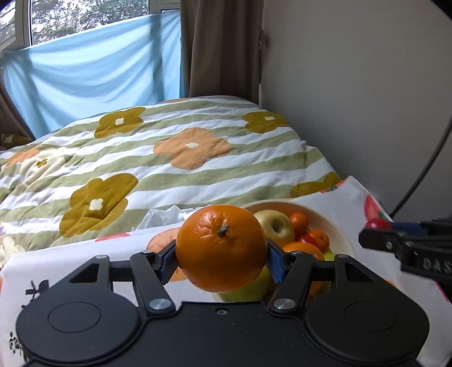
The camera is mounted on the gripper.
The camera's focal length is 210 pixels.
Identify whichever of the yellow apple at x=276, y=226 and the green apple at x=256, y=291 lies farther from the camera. That would be the yellow apple.
